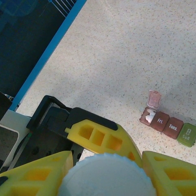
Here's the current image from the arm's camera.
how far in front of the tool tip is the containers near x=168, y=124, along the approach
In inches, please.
7.8
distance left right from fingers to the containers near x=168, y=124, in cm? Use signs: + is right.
12.6
